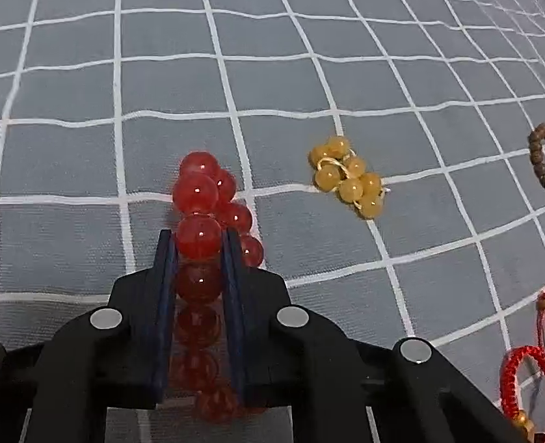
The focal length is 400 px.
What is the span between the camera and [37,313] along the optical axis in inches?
4.45

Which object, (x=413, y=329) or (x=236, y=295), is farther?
(x=413, y=329)

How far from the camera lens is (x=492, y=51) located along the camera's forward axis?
0.25 meters

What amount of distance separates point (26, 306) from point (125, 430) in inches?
2.05

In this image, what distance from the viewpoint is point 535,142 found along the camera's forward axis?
20.6 centimetres

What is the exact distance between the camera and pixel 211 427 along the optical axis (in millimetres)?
116

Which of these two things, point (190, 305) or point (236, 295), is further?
point (190, 305)

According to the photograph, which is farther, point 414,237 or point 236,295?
point 414,237

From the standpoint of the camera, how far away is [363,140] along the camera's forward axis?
0.18 m

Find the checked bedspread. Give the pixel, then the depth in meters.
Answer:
(69, 14), 0.170 meters

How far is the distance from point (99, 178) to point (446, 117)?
6.89 inches

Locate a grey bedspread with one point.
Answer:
(69,47)

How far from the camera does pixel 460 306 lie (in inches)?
5.98

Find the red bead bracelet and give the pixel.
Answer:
[199, 242]

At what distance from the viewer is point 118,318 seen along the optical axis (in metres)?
0.07

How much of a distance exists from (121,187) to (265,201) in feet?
0.18

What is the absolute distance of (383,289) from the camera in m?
0.15

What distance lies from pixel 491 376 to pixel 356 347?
0.354ft

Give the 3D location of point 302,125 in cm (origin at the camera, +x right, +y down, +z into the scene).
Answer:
(1.4, -4.1, 17.2)

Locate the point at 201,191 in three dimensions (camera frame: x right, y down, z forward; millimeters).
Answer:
(-22, -9, 122)
